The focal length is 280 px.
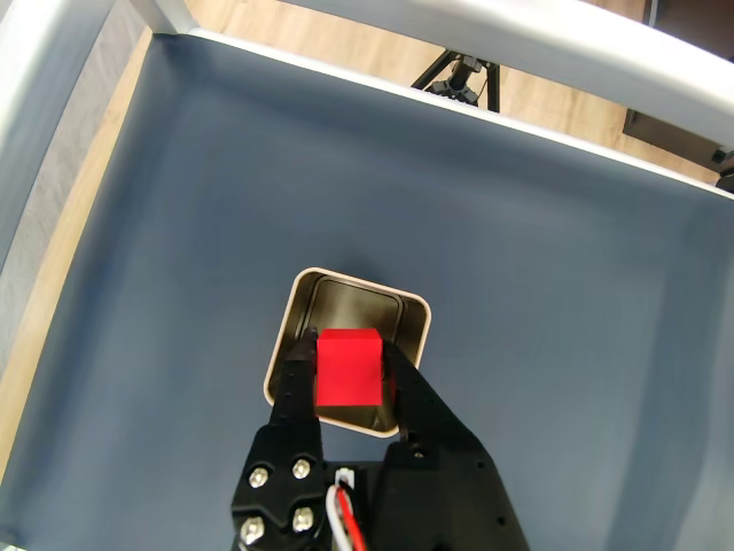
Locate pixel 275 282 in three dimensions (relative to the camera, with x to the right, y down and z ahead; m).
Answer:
(-0.060, 0.006, 0.202)

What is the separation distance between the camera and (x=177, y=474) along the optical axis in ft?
0.66

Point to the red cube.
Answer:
(348,366)

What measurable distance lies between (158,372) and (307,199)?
0.17 meters

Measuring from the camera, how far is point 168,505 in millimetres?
199

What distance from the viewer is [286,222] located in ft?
0.66

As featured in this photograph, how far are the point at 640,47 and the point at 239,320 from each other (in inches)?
10.22

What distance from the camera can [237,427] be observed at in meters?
0.20

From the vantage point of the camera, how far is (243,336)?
0.668ft

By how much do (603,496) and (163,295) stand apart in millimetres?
355

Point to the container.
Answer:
(408,318)

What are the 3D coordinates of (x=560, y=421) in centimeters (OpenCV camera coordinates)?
(14.4, 10.5, 20.1)

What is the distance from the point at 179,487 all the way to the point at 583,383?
0.976 ft

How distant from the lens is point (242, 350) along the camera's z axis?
0.668ft

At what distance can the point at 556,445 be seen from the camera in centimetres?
20.2

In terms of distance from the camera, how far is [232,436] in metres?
0.20
